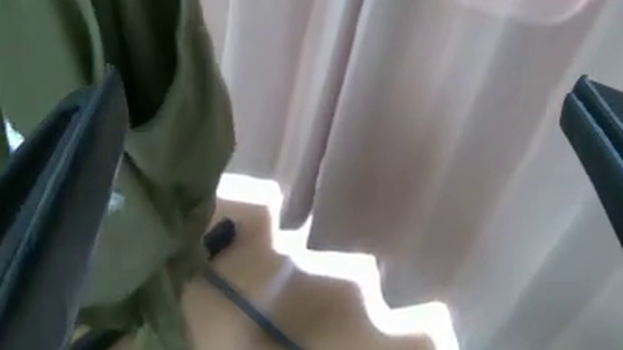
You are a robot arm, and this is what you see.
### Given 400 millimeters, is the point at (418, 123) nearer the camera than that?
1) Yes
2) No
2

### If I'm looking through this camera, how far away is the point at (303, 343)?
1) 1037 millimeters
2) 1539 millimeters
1

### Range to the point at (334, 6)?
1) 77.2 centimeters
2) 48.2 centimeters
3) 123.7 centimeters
1

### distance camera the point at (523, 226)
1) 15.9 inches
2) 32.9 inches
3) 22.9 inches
2

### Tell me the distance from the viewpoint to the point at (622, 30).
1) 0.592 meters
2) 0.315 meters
1

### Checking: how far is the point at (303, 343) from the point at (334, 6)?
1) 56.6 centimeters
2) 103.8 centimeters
1

